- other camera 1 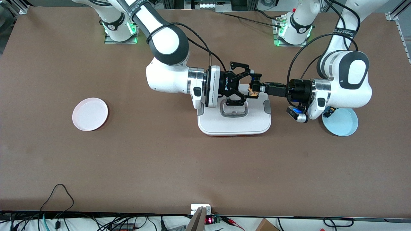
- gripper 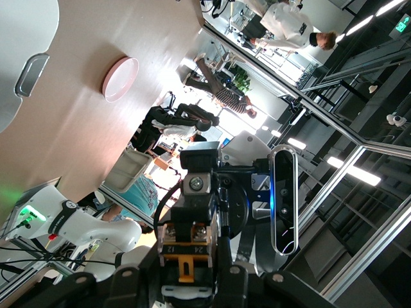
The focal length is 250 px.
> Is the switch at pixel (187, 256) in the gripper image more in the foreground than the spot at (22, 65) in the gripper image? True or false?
True
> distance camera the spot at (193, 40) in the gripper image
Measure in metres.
1.352 meters
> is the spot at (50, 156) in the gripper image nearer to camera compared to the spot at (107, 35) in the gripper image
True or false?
False
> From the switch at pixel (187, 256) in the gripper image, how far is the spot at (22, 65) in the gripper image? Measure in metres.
0.331 meters
